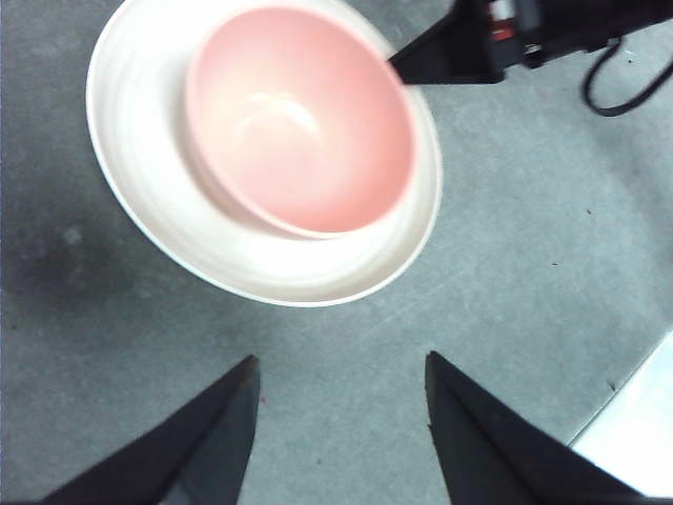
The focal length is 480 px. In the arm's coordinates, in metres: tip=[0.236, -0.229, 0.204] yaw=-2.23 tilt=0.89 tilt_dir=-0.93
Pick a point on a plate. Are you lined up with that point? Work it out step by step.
Plate: pixel (148, 42)
Where the gripper would land if lowered straight down: (246, 446)
Gap right in the picture ≈ -0.089 m
Gap up in the picture ≈ 0.213 m
Picture right, in the arm's axes = (cos(yaw), sin(yaw)) = (cos(-2.23), sin(-2.23)) = (-0.612, -0.790)
Picture up, in the arm's axes = (-sin(yaw), cos(yaw)) = (0.790, -0.612)
Move = gap right × picture right + gap up × picture up = -0.089 × (-0.612, -0.790) + 0.213 × (0.790, -0.612) = (0.223, -0.060) m
Goal = tip + move = (0.236, -0.229) + (0.223, -0.060) = (0.459, -0.289) m
Distance to move = √(0.223² + (-0.060)²) = 0.231 m
Lined up (within 0.02 m)? 0.231 ≥ 0.02, so no
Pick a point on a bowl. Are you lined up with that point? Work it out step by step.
Bowl: pixel (300, 123)
Where the gripper would land if lowered straight down: (246, 446)
Gap right in the picture ≈ 0.010 m
Gap up in the picture ≈ 0.201 m
Picture right, in the arm's axes = (cos(yaw), sin(yaw)) = (cos(-2.23), sin(-2.23)) = (-0.612, -0.790)
Picture up, in the arm's axes = (-sin(yaw), cos(yaw)) = (0.790, -0.612)
Move = gap right × picture right + gap up × picture up = 0.010 × (-0.612, -0.790) + 0.201 × (0.790, -0.612) = (0.153, -0.131) m
Goal = tip + move = (0.236, -0.229) + (0.153, -0.131) = (0.389, -0.360) m
Distance to move = √(0.153² + (-0.131)²) = 0.201 m
Lined up (within 0.02 m)? 0.201 ≥ 0.02, so no
